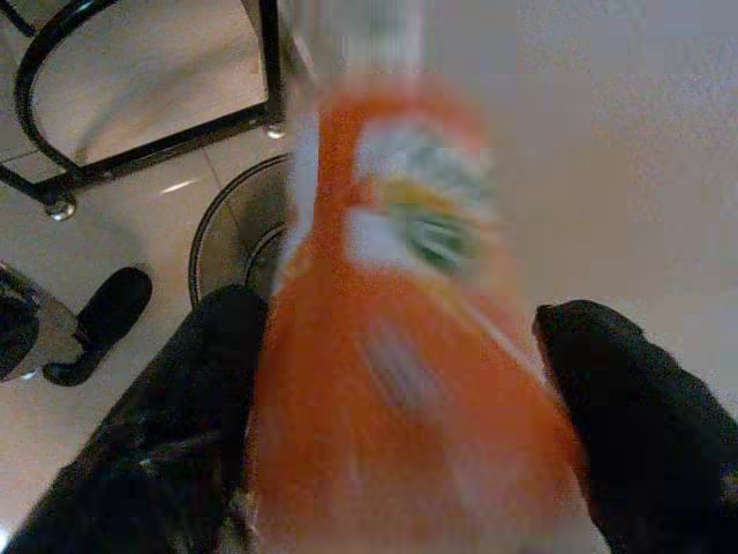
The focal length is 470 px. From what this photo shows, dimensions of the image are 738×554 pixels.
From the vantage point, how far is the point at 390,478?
7.0 cm

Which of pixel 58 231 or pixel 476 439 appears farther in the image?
pixel 58 231

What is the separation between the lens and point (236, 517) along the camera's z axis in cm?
6.8

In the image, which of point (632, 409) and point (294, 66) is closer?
point (632, 409)

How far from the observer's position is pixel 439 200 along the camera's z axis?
112mm

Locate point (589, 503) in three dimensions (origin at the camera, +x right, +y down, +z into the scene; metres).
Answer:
(0.034, 0.036, 0.072)

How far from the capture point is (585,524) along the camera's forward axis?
2.72 inches

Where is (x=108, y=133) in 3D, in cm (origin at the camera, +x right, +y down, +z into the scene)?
(-35.3, -18.9, 64.9)

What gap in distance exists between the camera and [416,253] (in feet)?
0.300

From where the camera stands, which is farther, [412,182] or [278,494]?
[412,182]

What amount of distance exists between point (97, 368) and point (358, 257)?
2.232ft

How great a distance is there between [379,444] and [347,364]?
1.3cm

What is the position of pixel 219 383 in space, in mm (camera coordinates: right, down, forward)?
(-22, 17, 70)

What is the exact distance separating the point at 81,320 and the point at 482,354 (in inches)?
27.22

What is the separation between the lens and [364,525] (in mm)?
68

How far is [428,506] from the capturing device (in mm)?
70

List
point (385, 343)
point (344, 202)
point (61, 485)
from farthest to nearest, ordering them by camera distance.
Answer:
point (344, 202)
point (385, 343)
point (61, 485)

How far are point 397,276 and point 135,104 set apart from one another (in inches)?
27.41

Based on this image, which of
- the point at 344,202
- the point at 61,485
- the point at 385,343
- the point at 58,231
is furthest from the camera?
the point at 58,231

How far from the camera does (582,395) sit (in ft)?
0.258

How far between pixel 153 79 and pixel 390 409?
2.369 feet

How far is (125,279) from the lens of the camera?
0.658 metres
